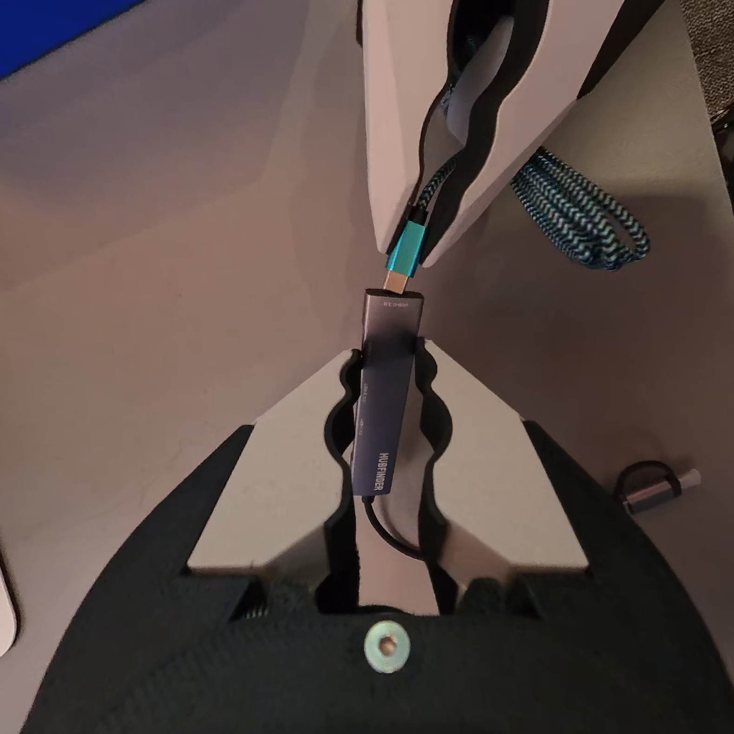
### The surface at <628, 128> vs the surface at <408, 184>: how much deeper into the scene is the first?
69 millimetres more distance.

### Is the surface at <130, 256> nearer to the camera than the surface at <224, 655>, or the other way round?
The surface at <224, 655> is closer to the camera.

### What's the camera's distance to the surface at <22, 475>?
It's 257 millimetres away.

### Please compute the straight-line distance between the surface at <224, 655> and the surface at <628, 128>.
Roughly 254 millimetres.

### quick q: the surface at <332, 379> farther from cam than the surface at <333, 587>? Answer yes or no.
No.

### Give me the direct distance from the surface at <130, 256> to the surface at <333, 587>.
It's about 231 millimetres.

